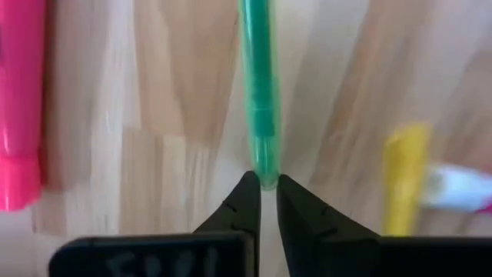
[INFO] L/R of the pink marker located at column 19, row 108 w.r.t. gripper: left
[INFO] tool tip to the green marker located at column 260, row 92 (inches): 1.6
